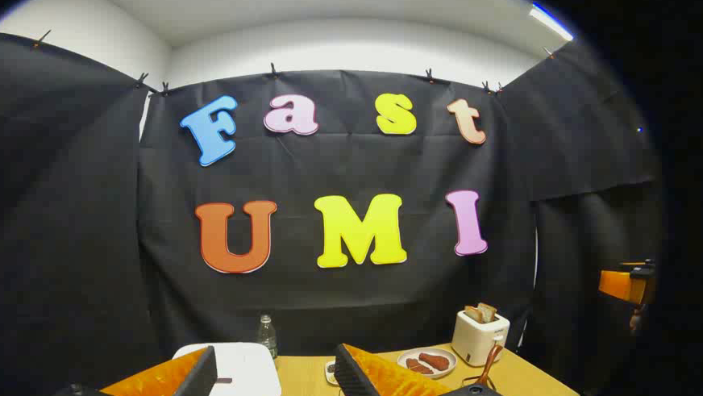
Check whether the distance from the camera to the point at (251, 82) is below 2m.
Yep
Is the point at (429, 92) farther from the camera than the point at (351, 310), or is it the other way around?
The point at (429, 92)
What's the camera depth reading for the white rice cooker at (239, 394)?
0.271m
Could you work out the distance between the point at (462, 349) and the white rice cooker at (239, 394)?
0.670m
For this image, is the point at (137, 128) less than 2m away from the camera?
Yep
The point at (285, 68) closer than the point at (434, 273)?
Nope
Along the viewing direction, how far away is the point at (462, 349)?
0.629m
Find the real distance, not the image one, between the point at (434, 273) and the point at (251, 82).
1.203m
